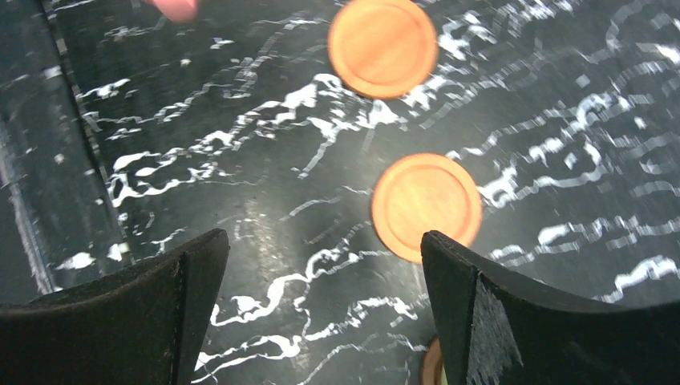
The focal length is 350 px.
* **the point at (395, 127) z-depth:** 11.5 in.
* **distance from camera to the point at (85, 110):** 11.6 in.
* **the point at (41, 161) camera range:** 11.6 in.
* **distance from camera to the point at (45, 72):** 11.7 in.
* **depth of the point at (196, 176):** 11.5 in.
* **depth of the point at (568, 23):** 11.6 in.
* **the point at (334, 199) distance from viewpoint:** 11.4 in.
